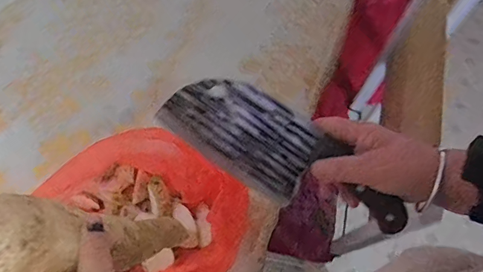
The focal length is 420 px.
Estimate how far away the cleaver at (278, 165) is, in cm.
38.1
